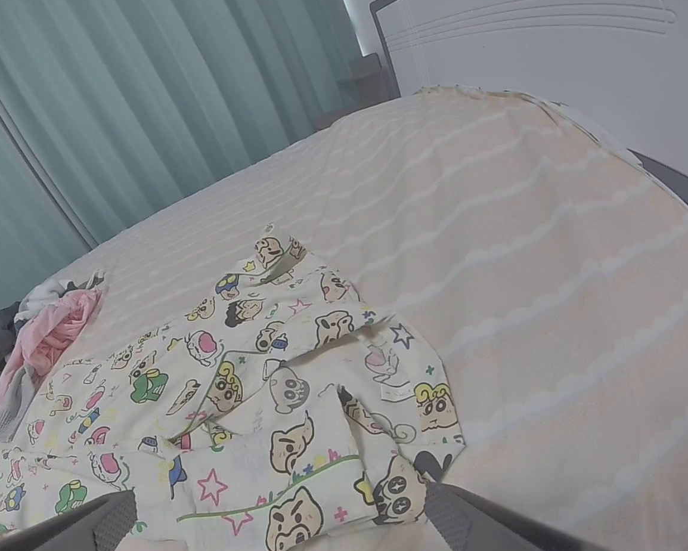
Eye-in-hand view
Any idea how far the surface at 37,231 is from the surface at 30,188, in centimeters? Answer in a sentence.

The surface at 37,231 and the surface at 30,188 are 25.9 cm apart.

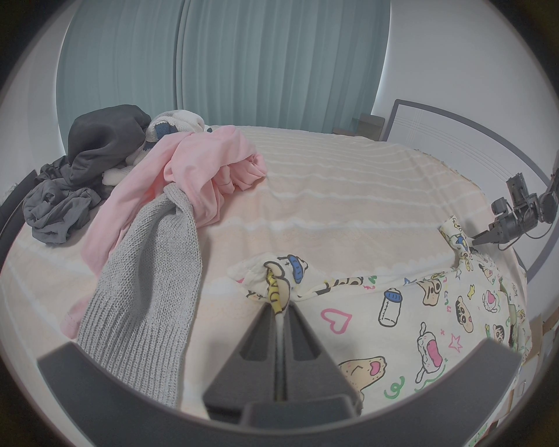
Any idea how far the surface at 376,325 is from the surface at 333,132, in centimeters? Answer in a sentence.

The surface at 376,325 and the surface at 333,132 are 164.9 cm apart.

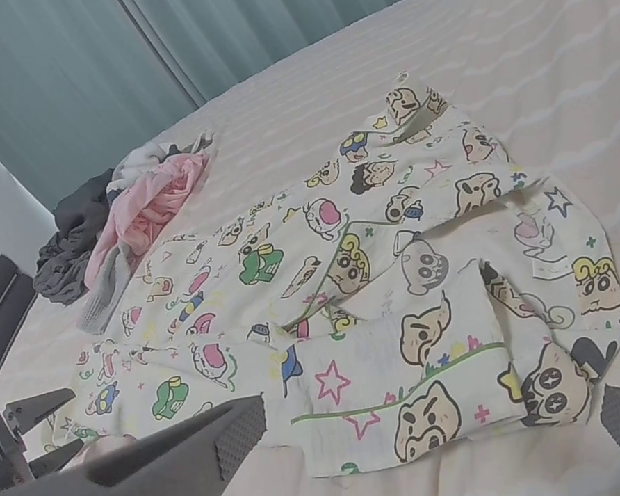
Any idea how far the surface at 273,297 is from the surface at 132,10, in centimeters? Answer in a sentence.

The surface at 273,297 and the surface at 132,10 are 179.2 cm apart.

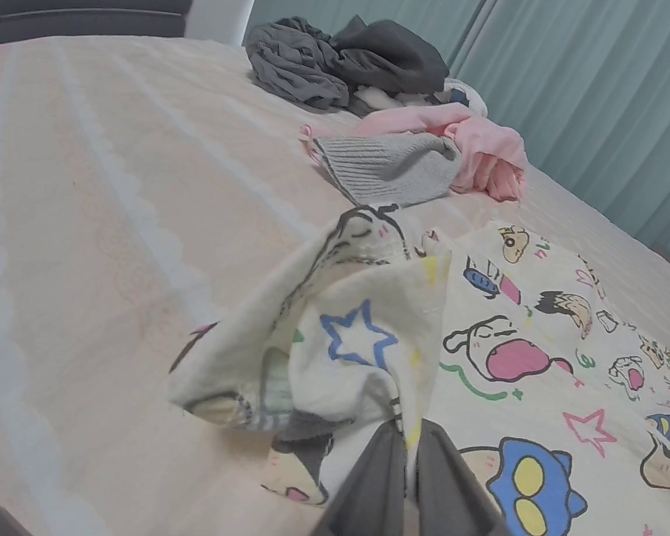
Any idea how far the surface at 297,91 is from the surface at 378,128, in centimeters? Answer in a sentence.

The surface at 297,91 and the surface at 378,128 are 16.3 cm apart.

